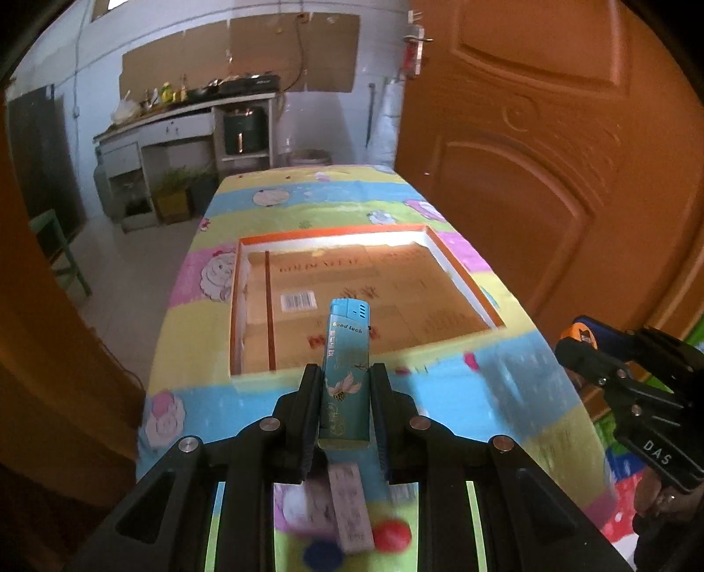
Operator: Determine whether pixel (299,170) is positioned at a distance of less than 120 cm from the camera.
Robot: Yes
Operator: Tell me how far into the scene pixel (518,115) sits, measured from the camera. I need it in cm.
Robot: 41.1
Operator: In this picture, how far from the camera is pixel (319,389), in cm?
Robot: 11.0
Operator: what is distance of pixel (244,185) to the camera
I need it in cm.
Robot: 60.7
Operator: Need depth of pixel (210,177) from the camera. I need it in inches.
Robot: 54.8
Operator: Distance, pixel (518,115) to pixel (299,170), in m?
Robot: 0.587
